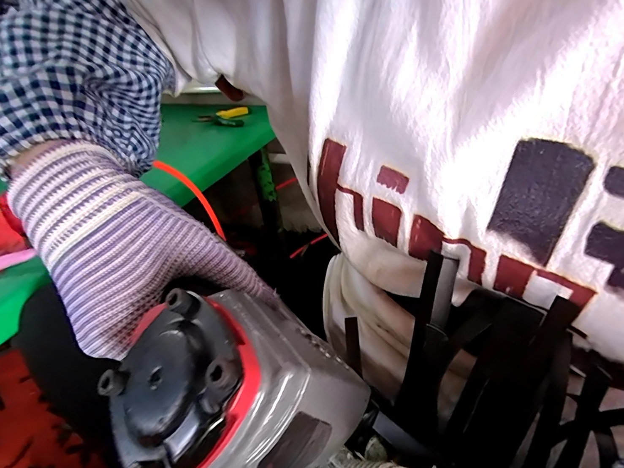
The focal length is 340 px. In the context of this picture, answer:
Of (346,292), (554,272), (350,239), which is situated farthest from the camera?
(346,292)

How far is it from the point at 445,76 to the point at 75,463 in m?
0.94

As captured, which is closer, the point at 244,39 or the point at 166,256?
the point at 166,256

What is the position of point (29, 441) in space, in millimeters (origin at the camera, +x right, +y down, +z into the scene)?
(-593, 436, 705)

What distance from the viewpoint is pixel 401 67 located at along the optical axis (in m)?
0.16

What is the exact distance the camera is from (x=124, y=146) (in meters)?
0.20

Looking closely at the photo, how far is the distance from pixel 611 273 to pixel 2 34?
320 millimetres

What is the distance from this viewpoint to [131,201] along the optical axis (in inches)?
6.20

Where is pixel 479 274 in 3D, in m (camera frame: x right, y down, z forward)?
(0.087, 0.021, 0.174)

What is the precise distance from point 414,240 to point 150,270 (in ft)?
0.46

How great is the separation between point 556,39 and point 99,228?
7.66 inches

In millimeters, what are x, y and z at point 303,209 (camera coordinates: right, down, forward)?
(-29, -83, 1131)

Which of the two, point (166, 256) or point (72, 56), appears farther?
point (72, 56)

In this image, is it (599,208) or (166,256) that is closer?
(599,208)

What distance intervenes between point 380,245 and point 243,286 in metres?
0.10

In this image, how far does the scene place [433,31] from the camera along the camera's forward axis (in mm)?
150

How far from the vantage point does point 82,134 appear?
0.17m

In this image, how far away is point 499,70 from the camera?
142mm

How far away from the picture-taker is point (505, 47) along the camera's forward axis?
0.14m

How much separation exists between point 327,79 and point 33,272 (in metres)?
0.45

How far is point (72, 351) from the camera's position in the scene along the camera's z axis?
1.296 feet

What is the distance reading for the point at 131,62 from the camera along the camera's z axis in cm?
22.3

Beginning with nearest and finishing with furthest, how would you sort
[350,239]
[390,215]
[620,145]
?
[620,145] < [390,215] < [350,239]
